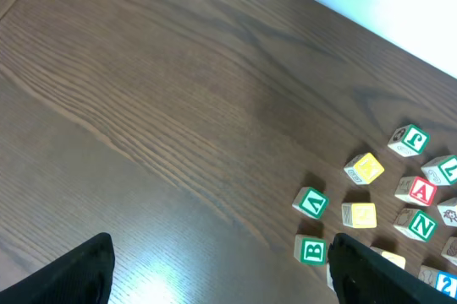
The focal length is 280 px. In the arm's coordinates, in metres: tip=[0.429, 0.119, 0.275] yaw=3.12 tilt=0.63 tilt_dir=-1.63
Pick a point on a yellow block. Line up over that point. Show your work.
Yellow block: pixel (368, 168)
Where the gripper would land: (212, 212)
Gap right in the image ≈ 0.199 m
Gap up in the image ≈ 0.058 m
Image right, in the arm's axes = (cos(yaw), sin(yaw)) = (cos(3.12), sin(3.12)) = (-1.000, 0.022)
Image up, in the arm's axes = (-sin(yaw), cos(yaw)) = (-0.022, -1.000)
Move = gap right × image right + gap up × image up = 0.199 × (-1.000, 0.022) + 0.058 × (-0.022, -1.000) = (-0.200, -0.054) m
Goal = tip + move = (0.429, 0.119) + (-0.200, -0.054) = (0.229, 0.065) m
Distance to move = √((-0.200)² + (-0.054)²) = 0.207 m
Already lined up (within 0.02 m)? 0.207 ≥ 0.02, so no
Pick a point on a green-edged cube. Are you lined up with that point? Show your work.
Green-edged cube: pixel (311, 203)
Where the gripper would land: (212, 212)
Gap right in the image ≈ 0.123 m
Gap up in the image ≈ 0.015 m
Image right, in the arm's axes = (cos(yaw), sin(yaw)) = (cos(3.12), sin(3.12)) = (-1.000, 0.022)
Image up, in the arm's axes = (-sin(yaw), cos(yaw)) = (-0.022, -1.000)
Move = gap right × image right + gap up × image up = 0.123 × (-1.000, 0.022) + 0.015 × (-0.022, -1.000) = (-0.123, -0.012) m
Goal = tip + move = (0.429, 0.119) + (-0.123, -0.012) = (0.306, 0.107) m
Distance to move = √((-0.123)² + (-0.012)²) = 0.124 m
Lined up (within 0.02 m)? 0.124 ≥ 0.02, so no
